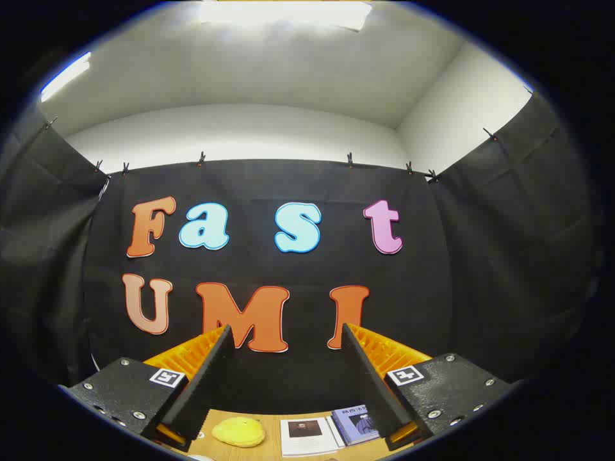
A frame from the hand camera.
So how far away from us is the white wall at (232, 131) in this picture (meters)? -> 1.795
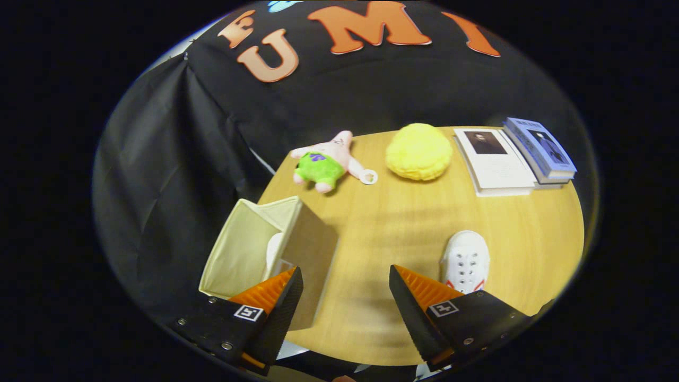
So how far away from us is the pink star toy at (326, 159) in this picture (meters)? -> 0.522
